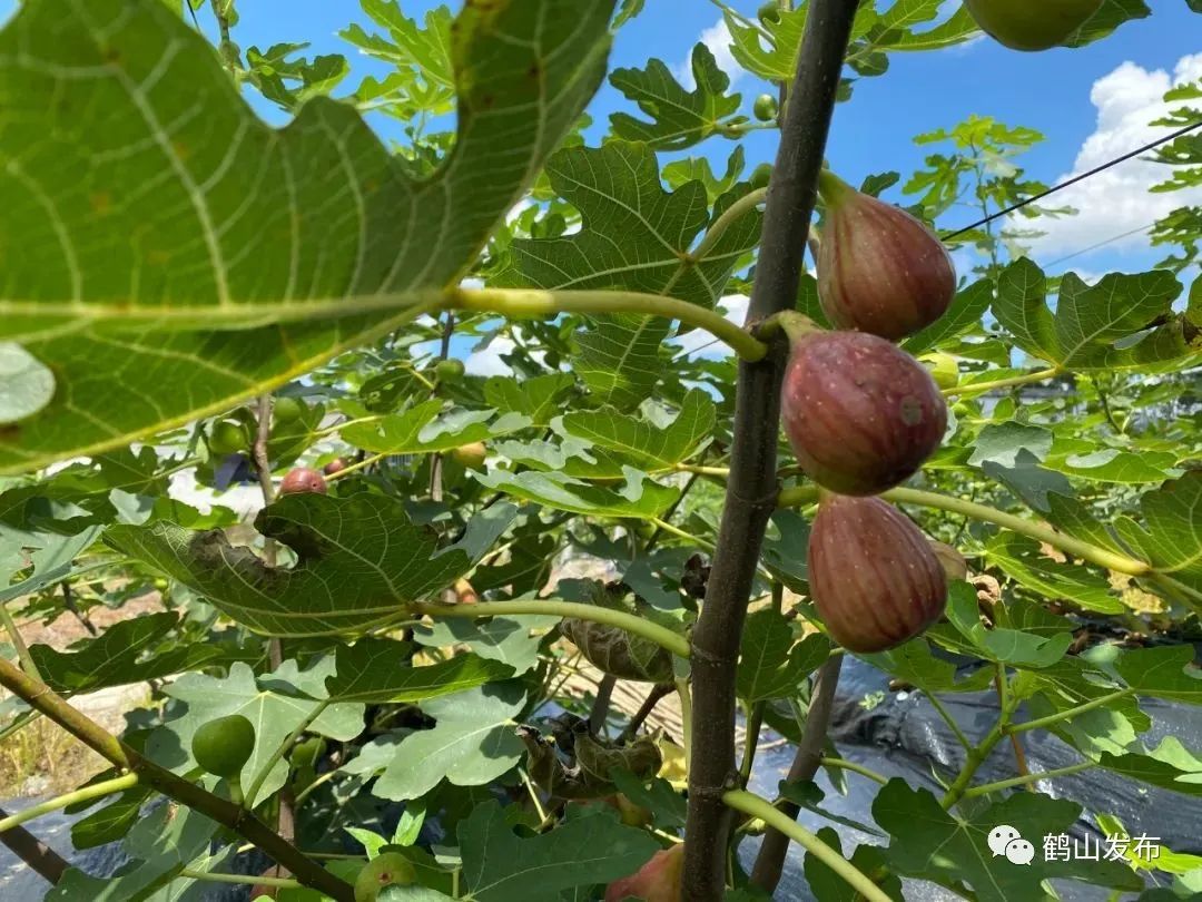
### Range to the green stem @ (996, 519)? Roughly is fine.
0.44 m

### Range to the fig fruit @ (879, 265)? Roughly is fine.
0.35 m

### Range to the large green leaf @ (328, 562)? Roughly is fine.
0.49 m

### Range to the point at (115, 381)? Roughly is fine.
0.28 m

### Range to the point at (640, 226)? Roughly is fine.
0.53 m

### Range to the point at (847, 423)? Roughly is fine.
0.32 m

